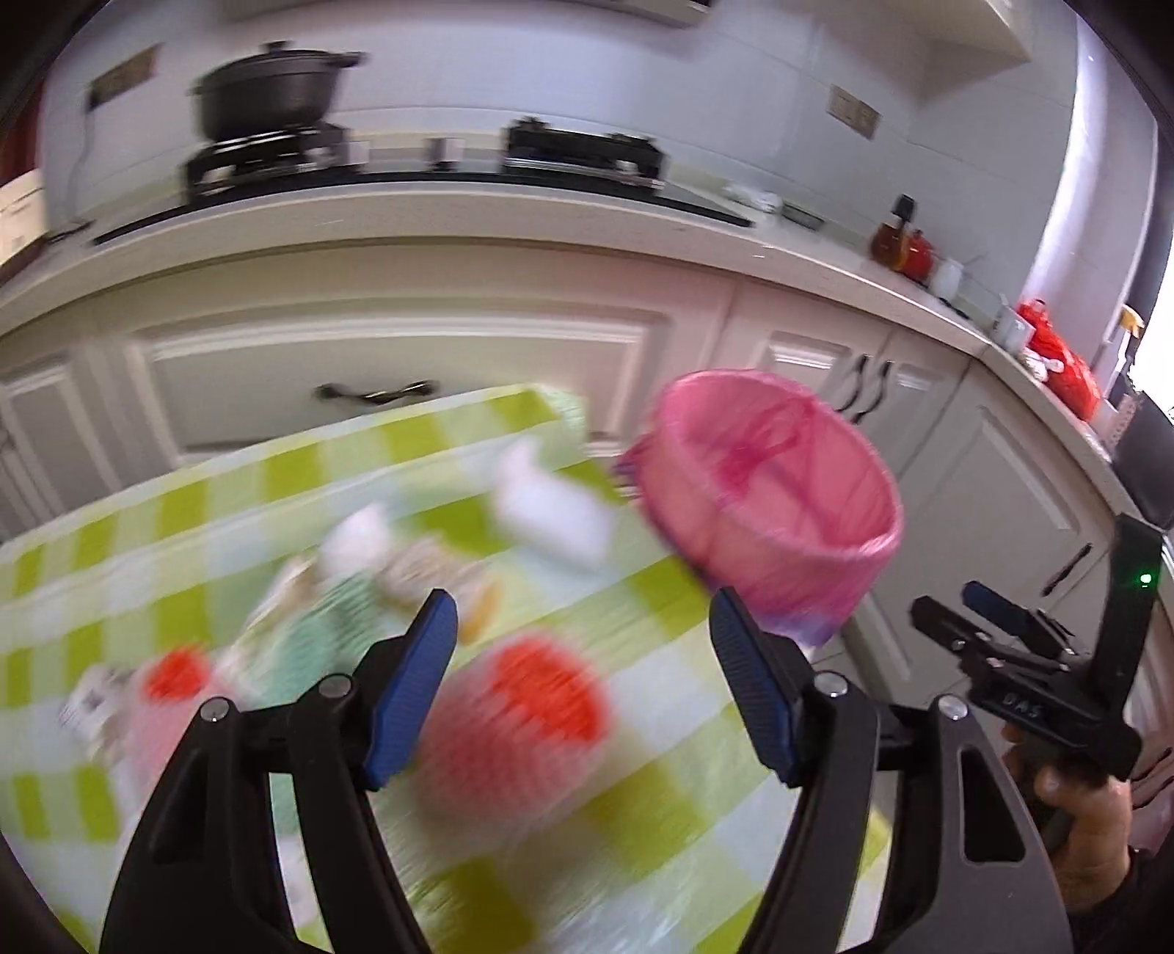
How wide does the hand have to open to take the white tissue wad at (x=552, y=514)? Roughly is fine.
It's about 57 millimeters across.
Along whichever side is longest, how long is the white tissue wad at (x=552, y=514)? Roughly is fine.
Roughly 94 millimeters at its longest.
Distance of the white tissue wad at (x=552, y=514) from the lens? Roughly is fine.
300 millimeters or so.
